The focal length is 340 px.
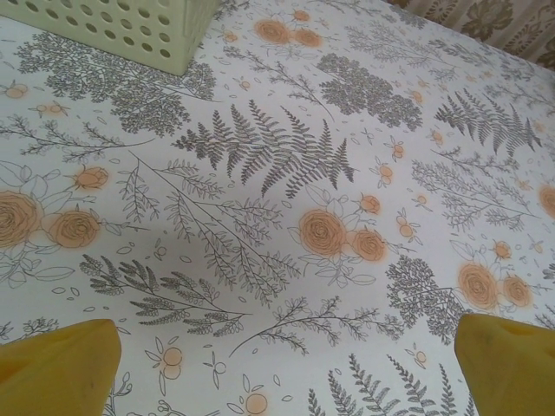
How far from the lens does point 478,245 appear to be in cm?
31.1

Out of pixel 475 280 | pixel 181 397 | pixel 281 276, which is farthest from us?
pixel 475 280

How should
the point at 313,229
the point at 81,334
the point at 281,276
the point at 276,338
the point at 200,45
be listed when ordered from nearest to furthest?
the point at 81,334 → the point at 276,338 → the point at 281,276 → the point at 313,229 → the point at 200,45

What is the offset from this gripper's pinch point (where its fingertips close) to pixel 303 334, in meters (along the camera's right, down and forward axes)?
(0.014, 0.052, 0.136)

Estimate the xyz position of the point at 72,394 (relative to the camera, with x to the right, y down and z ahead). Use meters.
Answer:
(-0.047, 0.042, 0.076)

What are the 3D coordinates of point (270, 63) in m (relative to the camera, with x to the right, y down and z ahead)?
(-0.010, -0.148, 0.344)

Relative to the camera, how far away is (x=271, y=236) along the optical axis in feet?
0.841

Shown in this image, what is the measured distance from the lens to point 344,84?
0.362 meters

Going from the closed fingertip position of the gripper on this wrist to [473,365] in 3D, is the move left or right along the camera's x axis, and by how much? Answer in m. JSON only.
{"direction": "right", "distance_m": 0.048}

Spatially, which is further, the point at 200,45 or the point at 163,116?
the point at 200,45

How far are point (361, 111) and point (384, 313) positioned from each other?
0.204m

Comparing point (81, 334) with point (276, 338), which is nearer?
point (81, 334)

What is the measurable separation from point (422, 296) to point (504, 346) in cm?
20.9

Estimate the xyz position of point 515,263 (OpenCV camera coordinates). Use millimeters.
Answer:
(221, 52, 314)

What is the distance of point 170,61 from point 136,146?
8.3cm

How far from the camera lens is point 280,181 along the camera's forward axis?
281mm

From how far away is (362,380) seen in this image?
22.7 centimetres

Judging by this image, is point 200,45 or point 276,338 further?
point 200,45

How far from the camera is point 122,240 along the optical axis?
0.736 feet

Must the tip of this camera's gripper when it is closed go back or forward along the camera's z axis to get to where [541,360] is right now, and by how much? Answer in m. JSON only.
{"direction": "back", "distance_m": 0.028}

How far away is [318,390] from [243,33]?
337 mm

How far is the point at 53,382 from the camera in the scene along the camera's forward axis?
0.070 metres

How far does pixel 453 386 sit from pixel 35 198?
318 millimetres

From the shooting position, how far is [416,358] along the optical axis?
244 mm

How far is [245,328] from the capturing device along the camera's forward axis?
221 mm

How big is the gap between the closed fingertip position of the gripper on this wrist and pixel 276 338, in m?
0.140

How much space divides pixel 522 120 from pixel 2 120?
0.548 meters
